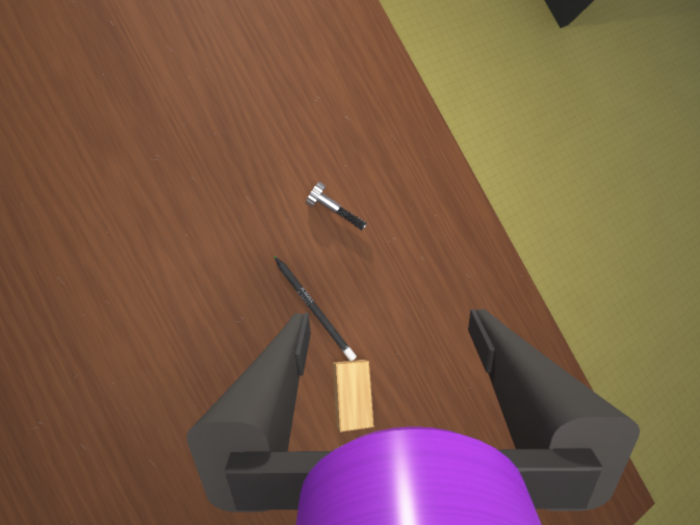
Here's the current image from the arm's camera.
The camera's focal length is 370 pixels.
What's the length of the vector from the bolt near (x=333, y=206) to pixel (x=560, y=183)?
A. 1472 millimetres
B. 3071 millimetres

A.

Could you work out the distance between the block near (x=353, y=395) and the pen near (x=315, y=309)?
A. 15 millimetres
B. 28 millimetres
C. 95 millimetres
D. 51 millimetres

C.

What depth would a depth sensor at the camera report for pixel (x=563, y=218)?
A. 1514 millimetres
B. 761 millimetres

A.

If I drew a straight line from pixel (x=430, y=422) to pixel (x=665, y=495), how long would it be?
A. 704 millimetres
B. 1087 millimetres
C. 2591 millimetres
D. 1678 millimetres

D.

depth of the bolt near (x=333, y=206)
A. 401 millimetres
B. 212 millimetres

A.

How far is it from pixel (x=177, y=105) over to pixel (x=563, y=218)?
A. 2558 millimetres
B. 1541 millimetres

B.

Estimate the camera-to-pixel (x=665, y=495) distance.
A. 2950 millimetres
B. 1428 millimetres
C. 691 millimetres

B.

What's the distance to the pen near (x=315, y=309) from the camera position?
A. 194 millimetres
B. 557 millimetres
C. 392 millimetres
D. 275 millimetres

C.

